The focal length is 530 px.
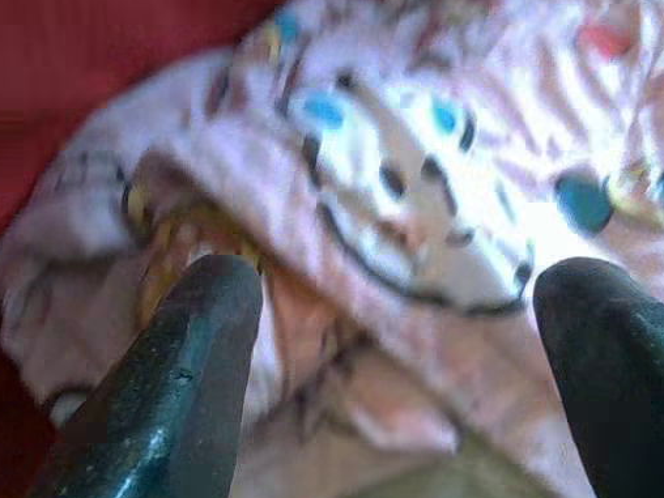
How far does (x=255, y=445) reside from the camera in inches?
12.97

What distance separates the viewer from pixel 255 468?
13.09 inches

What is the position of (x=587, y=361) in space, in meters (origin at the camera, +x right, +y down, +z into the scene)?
(0.041, 0.018, 0.081)

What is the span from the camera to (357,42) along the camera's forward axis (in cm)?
51.8

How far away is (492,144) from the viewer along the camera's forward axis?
0.403 metres

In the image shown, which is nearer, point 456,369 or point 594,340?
point 594,340

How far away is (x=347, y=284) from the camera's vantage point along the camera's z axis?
299 mm

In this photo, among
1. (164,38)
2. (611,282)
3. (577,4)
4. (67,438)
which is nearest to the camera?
(67,438)

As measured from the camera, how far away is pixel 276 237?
0.291 meters

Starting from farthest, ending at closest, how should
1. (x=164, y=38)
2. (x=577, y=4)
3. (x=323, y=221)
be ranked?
(x=577, y=4) → (x=164, y=38) → (x=323, y=221)

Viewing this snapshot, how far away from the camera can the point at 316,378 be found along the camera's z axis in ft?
1.065

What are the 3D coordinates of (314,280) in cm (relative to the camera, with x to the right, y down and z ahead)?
(-1.0, 1.7, 29.4)

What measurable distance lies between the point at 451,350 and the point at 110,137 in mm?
265

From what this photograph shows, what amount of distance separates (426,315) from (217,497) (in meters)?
0.250

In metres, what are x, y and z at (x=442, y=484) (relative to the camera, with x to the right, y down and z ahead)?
(0.071, 0.151, 0.331)

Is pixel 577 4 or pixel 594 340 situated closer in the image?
pixel 594 340

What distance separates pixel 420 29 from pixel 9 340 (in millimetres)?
517

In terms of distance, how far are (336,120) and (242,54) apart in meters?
0.159

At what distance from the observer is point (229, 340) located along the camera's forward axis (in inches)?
3.25

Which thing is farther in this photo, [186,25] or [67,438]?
[186,25]

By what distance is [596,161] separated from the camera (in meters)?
0.420

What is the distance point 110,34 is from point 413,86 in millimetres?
216

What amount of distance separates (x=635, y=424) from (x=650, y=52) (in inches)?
21.29
